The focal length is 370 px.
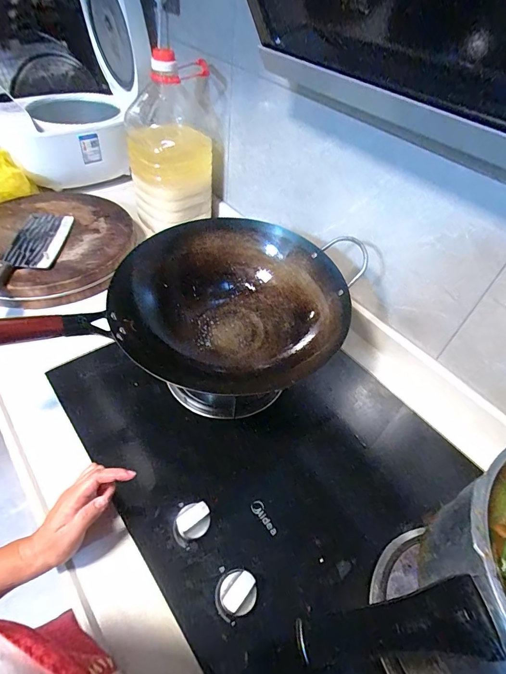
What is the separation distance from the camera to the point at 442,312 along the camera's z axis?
0.575m

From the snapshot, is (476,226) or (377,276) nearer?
(476,226)

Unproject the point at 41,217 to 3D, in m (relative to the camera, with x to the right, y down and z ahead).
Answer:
(-0.454, -0.256, 0.794)

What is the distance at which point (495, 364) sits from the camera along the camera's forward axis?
1.775ft

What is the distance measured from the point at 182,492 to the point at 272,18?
0.605m

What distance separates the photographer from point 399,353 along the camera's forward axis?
651 mm

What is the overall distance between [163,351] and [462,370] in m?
0.461

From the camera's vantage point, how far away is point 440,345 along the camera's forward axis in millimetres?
599

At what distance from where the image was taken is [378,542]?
456mm

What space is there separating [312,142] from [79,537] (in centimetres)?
64.3

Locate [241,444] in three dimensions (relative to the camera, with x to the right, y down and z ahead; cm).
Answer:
(-1.6, 15.4, 52.8)

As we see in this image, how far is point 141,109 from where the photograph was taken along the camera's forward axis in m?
0.753

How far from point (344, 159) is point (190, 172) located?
344 mm

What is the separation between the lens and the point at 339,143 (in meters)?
0.584

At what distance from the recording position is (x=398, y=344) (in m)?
0.654

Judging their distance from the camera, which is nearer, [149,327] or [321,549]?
[321,549]

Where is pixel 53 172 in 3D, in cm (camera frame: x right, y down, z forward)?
(-53.0, -43.8, 98.4)

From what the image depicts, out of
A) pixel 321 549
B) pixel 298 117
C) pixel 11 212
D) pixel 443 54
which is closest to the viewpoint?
pixel 321 549

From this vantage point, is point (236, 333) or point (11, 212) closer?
point (236, 333)

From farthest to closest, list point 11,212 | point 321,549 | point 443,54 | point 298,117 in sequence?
point 11,212, point 298,117, point 443,54, point 321,549

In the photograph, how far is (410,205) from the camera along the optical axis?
0.545 meters

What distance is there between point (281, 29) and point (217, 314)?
0.387m

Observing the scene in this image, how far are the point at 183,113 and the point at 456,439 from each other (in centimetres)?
83.6
